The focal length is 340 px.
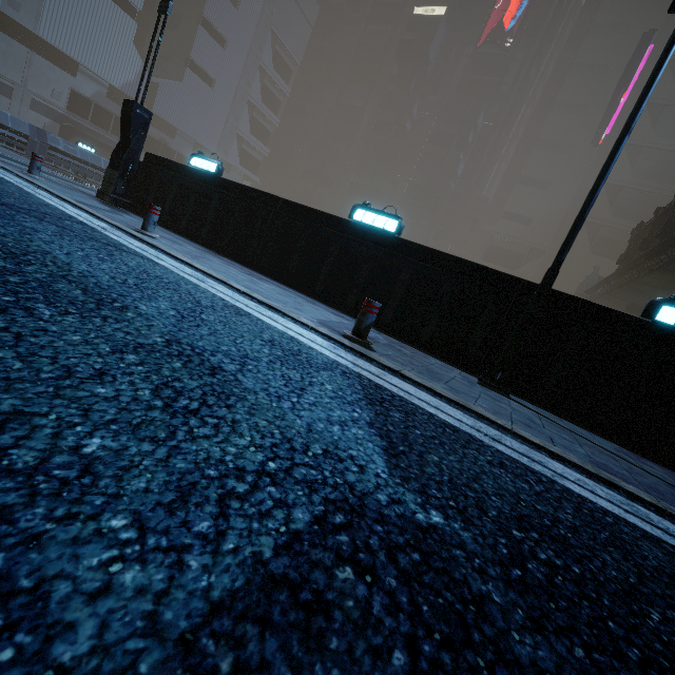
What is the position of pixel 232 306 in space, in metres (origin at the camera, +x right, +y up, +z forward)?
(-1.12, 0.33, 3.61)

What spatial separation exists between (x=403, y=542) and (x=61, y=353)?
4.99 feet

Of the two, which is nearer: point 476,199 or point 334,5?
point 476,199

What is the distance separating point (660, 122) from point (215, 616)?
247ft

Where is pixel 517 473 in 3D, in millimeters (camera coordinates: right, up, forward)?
(1193, -899, 2238)

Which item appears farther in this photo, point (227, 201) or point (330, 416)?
point (227, 201)

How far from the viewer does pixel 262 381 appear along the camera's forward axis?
1.97 meters

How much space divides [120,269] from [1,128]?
27.7 m

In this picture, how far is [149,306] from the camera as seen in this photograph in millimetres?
2457

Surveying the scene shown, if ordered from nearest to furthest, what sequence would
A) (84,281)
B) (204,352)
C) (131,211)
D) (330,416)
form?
1. (330,416)
2. (204,352)
3. (84,281)
4. (131,211)

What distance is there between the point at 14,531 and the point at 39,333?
1090mm

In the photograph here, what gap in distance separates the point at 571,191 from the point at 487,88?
23315 mm

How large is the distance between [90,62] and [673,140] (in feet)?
259

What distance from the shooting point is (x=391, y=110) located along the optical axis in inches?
2489

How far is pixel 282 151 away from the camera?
73.9 meters

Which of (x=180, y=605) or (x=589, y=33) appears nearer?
(x=180, y=605)

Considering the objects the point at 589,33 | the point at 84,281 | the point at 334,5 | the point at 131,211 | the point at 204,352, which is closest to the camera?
the point at 204,352

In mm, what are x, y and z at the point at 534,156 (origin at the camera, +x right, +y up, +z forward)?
(32510, 29895, 55781)

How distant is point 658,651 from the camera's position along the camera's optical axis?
113 centimetres

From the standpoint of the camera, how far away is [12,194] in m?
4.77

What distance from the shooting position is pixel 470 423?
297cm

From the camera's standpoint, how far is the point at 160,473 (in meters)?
1.00

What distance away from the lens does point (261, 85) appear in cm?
6219
